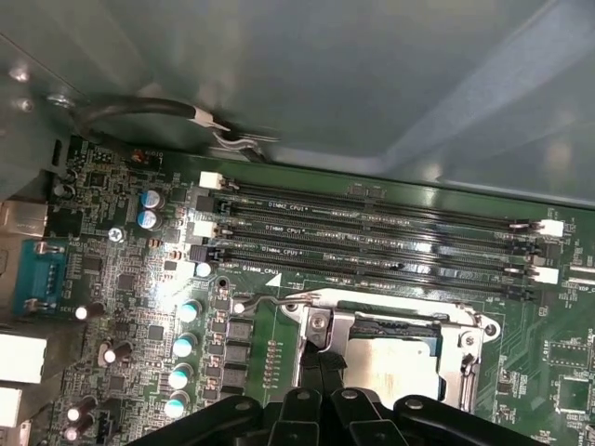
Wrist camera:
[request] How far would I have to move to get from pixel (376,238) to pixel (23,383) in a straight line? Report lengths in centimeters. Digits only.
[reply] 15
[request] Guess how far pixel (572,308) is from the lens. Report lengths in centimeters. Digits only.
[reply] 17
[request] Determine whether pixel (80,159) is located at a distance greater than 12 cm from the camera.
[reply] Yes
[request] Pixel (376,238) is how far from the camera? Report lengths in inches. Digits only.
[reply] 7
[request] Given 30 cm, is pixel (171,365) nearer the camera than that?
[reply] Yes
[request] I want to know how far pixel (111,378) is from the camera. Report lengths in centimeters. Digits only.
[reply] 16
